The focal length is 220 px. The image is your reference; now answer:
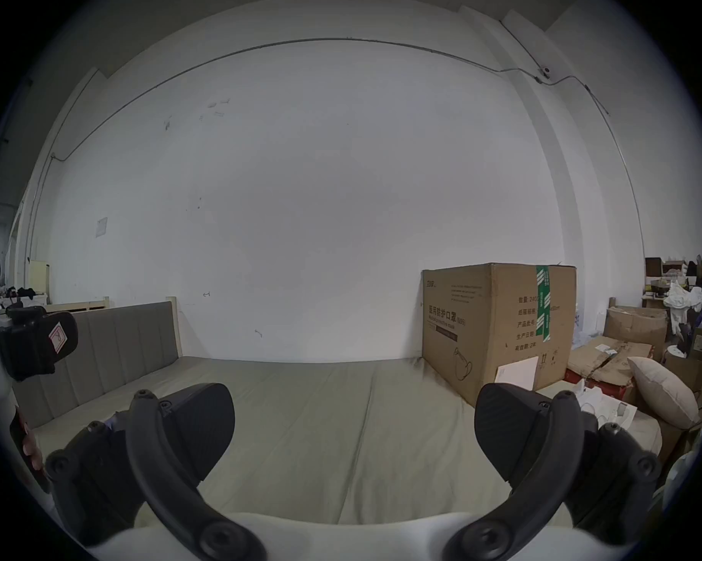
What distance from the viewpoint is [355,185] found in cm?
115.9

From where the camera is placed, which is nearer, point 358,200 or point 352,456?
point 352,456

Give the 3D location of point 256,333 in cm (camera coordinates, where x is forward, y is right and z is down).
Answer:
(112.3, -53.1, 29.8)

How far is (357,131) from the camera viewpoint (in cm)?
116.0

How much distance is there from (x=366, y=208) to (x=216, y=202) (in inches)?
35.96

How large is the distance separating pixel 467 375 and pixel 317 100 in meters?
1.789

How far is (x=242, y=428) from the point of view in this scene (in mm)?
502

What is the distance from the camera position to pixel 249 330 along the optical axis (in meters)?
1.121

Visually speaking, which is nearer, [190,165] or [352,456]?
[352,456]

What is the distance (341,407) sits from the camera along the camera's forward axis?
2.205ft

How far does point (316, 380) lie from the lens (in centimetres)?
89.5

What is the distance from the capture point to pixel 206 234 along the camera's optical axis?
110.7cm

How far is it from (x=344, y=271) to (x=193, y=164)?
1289 millimetres

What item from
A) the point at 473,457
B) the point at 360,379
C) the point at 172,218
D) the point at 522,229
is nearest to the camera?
the point at 473,457

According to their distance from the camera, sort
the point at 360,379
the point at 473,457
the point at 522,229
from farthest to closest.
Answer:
the point at 522,229 > the point at 360,379 > the point at 473,457

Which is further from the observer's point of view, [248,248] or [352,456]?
[248,248]

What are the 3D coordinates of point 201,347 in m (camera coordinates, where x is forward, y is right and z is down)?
(1.096, -0.923, 0.413)

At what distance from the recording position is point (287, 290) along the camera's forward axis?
113.7 centimetres

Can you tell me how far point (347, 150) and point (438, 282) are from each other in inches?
36.36

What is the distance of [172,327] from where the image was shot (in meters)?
1.019

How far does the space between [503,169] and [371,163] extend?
100.7 cm

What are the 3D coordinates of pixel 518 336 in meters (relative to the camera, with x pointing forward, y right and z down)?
(0.570, 0.560, 0.186)

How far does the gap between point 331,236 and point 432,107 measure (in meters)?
1.243
